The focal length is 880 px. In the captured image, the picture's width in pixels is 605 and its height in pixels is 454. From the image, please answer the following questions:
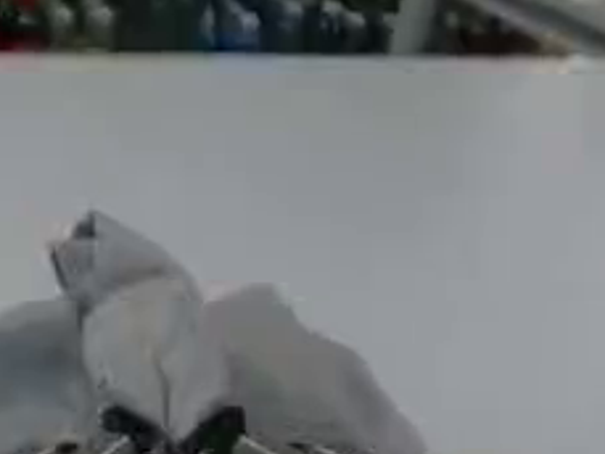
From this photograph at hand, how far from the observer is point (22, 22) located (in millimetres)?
1308

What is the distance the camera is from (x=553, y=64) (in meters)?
0.827

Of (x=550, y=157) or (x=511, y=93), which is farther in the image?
(x=511, y=93)

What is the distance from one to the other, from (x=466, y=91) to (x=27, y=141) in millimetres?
372

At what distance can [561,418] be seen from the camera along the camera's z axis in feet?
1.243

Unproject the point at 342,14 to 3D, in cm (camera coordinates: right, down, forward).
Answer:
(6.4, -38.4, 161.4)

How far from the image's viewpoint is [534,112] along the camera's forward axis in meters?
0.708

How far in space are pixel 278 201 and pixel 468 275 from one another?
10.4cm

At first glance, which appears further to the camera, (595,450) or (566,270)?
(566,270)

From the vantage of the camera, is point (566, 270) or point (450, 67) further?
point (450, 67)

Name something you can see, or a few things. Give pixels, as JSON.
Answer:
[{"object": "grey cloth", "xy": [159, 328]}]

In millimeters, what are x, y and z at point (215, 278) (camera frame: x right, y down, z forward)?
(-42, 24, 405)

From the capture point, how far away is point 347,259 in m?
0.448

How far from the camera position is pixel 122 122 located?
0.527 metres

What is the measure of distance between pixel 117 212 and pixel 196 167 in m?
0.075

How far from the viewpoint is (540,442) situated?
362 millimetres

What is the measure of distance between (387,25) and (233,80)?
42.70 inches

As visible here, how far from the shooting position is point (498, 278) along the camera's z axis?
0.468m
